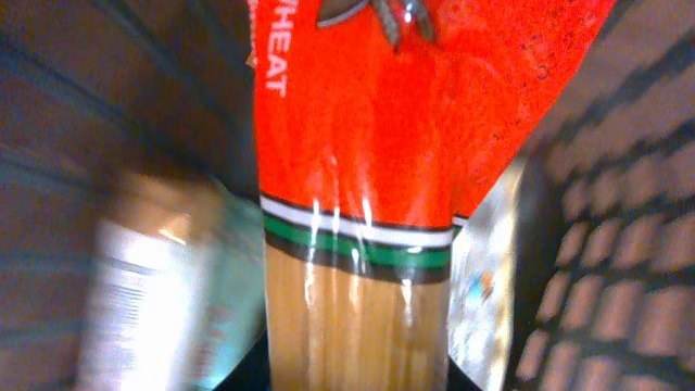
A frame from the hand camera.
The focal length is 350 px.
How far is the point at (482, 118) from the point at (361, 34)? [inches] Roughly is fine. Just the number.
1

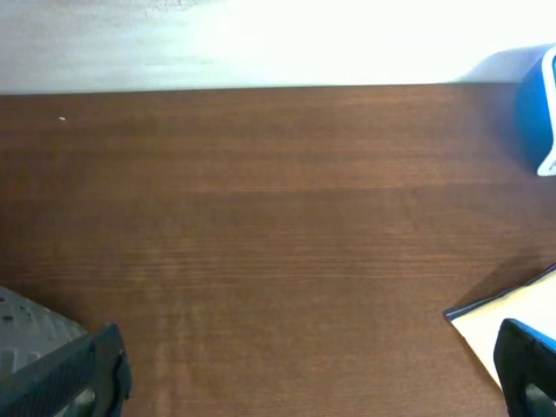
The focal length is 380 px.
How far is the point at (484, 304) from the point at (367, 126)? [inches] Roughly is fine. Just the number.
10

